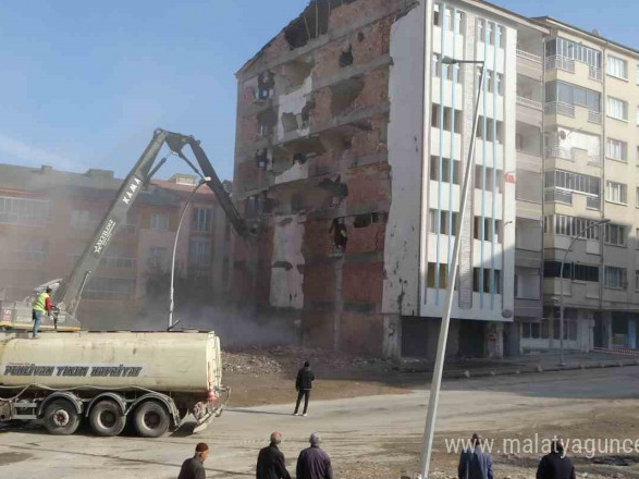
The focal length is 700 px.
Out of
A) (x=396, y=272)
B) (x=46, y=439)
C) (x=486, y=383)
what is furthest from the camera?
(x=396, y=272)

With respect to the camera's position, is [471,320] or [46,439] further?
[471,320]

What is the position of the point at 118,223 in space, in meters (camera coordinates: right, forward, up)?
(-9.90, 33.88, 0.78)

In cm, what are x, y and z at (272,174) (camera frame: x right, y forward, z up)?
(-357, 5327, 492)

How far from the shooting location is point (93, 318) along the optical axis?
5653 cm

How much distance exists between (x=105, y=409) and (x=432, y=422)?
9.63 m

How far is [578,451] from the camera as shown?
1704 centimetres

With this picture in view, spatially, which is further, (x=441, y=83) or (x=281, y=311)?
(x=281, y=311)

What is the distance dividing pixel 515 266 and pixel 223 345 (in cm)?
1990

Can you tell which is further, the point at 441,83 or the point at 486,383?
the point at 441,83

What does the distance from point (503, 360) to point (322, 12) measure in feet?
88.2

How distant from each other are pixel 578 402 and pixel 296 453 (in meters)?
14.1

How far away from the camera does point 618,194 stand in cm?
5516

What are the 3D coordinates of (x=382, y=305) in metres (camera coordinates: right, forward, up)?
(3.70, 42.12, -3.90)

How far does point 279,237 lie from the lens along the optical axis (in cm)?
5213

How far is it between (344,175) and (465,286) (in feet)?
34.7

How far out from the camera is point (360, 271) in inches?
1740

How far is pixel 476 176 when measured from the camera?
44.1 meters

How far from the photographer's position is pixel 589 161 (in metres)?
52.7

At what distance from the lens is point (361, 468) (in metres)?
14.5

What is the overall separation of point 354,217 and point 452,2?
14.4 meters

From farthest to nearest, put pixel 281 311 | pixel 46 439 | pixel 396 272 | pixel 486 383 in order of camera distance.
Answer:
pixel 281 311 > pixel 396 272 > pixel 486 383 > pixel 46 439

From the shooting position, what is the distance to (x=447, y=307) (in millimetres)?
13582
